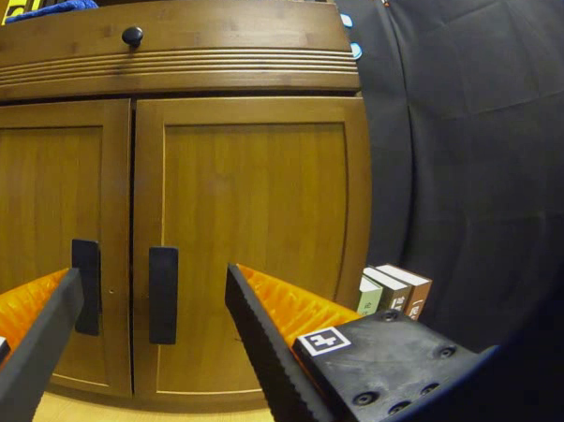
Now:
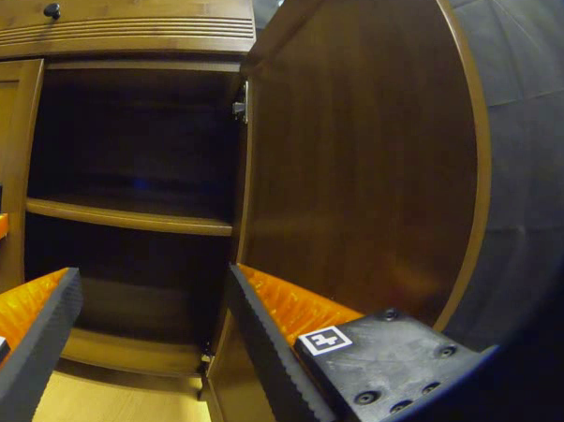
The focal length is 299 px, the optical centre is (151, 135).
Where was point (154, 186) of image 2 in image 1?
hidden
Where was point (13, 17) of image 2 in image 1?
[74, 43]
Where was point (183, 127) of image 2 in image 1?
hidden
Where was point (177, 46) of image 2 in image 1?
[292, 83]
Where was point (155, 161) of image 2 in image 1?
hidden
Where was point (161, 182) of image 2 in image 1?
hidden
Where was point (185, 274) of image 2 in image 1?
hidden
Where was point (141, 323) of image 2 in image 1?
hidden
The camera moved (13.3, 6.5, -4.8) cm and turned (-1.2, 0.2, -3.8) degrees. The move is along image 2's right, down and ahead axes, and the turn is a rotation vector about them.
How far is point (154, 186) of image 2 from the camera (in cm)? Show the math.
In image 1: hidden, so can't triangulate
Depth ≈ 68.0 cm
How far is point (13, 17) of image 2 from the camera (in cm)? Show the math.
In image 1: (74, 43)
Lens distortion: too large to triangulate
Depth ≈ 42.5 cm
